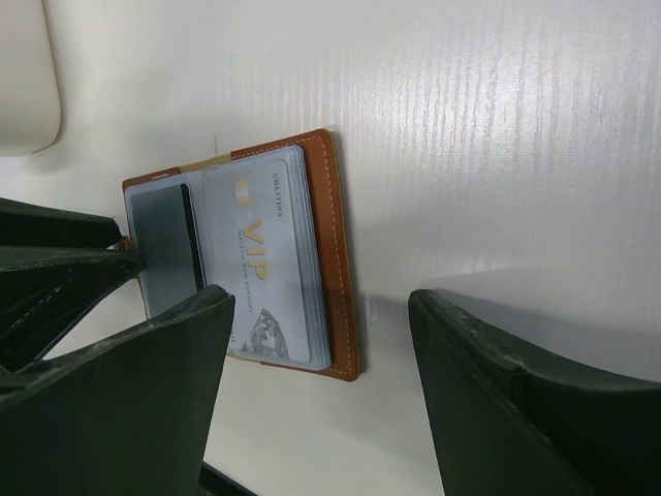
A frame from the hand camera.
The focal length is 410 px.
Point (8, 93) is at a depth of 24.1 cm.
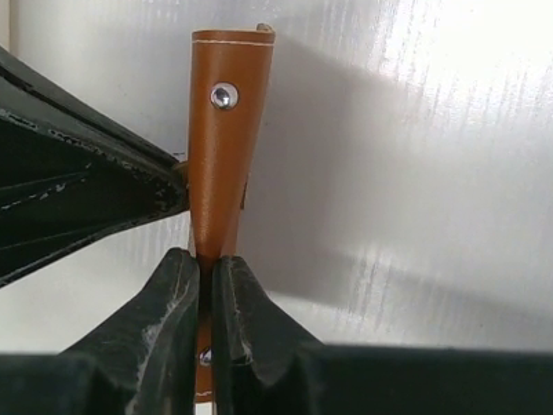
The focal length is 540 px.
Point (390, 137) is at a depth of 18.9 cm.
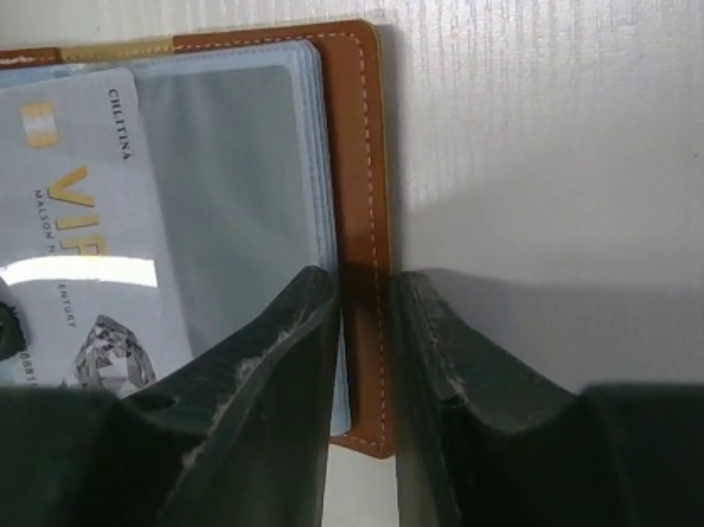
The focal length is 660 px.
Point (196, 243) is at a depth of 16.5 cm.
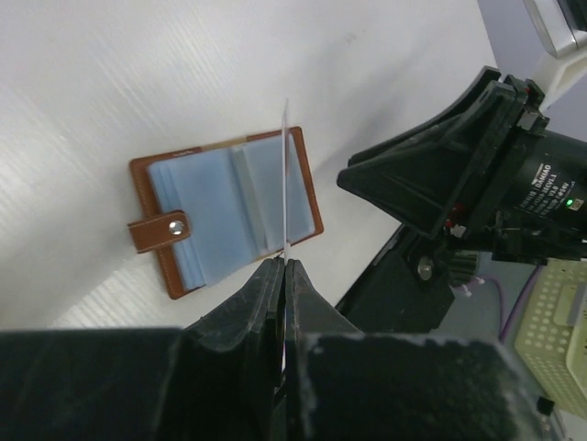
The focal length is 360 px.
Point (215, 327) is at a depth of 7.6 cm.
